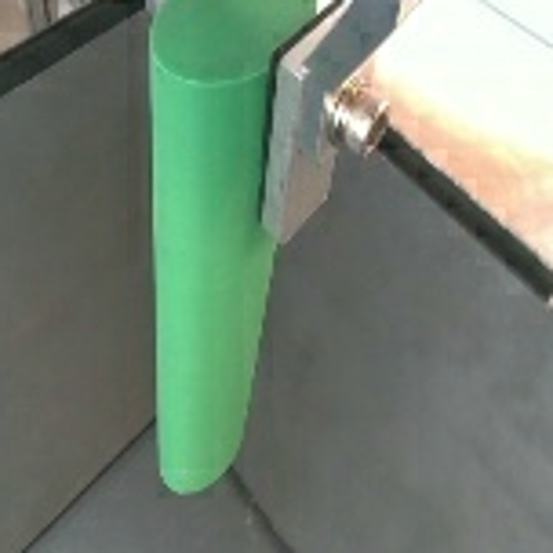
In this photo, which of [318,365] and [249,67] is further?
[318,365]

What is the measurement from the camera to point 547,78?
18.12 inches

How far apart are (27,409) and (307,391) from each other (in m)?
0.192

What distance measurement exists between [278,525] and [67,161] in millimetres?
241

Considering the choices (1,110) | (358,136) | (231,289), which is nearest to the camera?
(358,136)

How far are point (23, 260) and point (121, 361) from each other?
0.092 meters

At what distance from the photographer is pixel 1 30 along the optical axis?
2.800 ft

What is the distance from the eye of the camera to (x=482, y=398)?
361mm

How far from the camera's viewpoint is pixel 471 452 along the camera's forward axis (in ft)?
1.186

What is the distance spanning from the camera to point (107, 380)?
405 millimetres

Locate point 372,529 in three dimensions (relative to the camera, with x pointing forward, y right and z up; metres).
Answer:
(0.380, 0.061, -0.123)

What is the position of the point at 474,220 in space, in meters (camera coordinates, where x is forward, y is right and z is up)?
(0.375, 0.123, 0.027)

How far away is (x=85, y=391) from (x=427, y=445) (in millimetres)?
232

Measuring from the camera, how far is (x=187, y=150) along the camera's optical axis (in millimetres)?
121

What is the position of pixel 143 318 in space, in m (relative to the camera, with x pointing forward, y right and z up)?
(0.421, -0.100, -0.024)

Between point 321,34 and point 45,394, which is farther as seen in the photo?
point 45,394

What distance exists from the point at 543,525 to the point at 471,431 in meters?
0.053

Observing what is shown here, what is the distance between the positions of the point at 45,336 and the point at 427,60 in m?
0.368

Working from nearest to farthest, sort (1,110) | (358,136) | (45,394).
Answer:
(358,136) → (1,110) → (45,394)

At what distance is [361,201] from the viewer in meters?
0.395

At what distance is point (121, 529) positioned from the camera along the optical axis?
0.398m

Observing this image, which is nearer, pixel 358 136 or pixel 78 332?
pixel 358 136

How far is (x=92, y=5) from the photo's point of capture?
408mm
